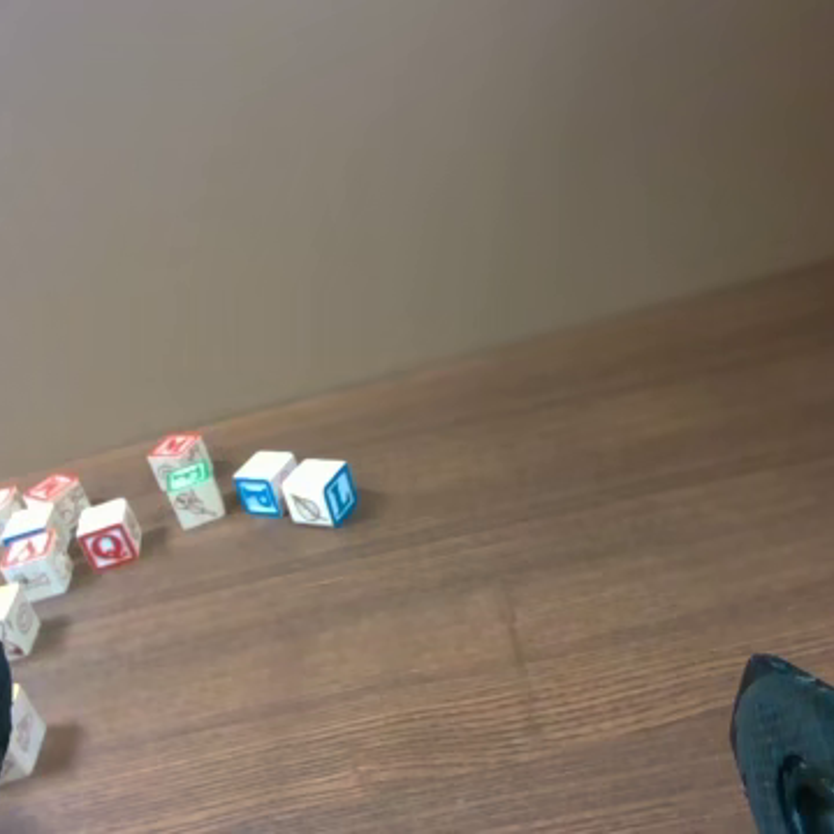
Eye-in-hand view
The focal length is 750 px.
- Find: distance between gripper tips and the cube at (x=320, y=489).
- About 352 millimeters
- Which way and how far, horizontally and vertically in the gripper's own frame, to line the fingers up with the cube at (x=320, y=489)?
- Left: 33 millimeters, down: 154 millimeters
